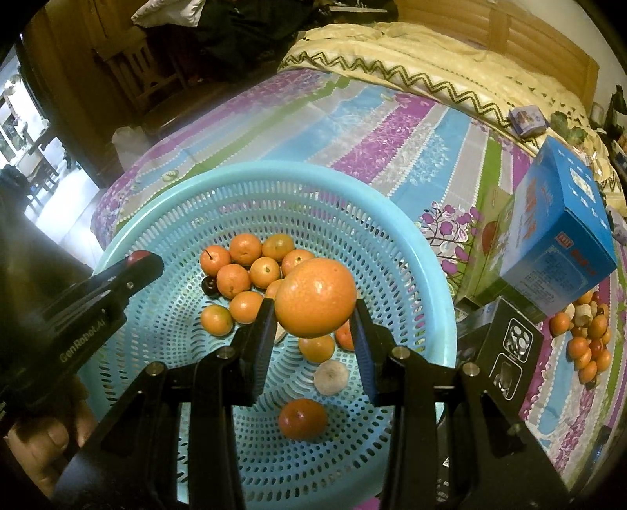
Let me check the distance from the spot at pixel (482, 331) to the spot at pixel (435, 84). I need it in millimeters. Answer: 664
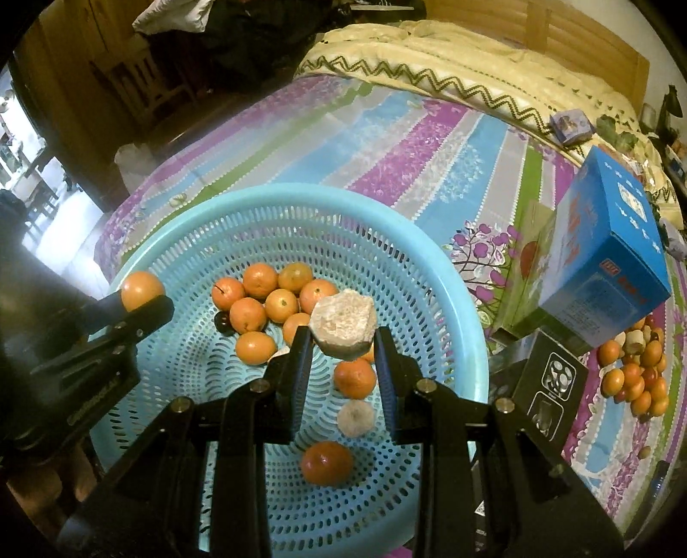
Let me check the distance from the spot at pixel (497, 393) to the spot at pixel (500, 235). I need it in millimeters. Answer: 243
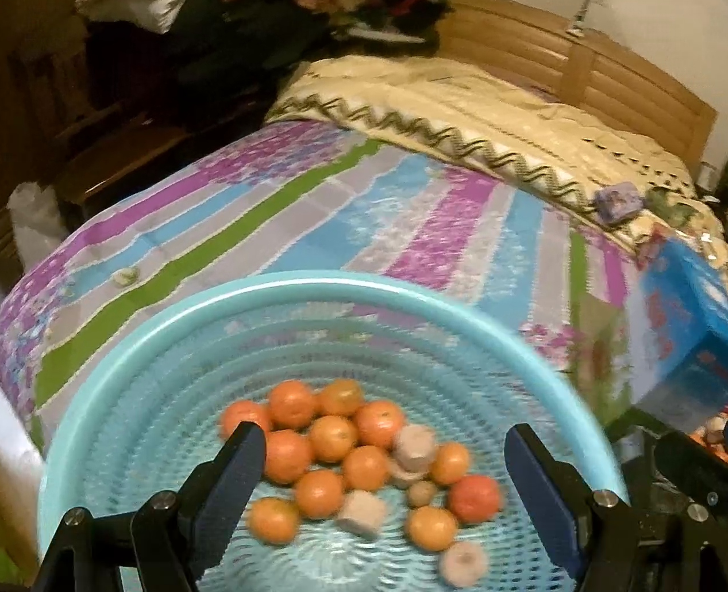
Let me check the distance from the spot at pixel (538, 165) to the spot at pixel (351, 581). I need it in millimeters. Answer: 789
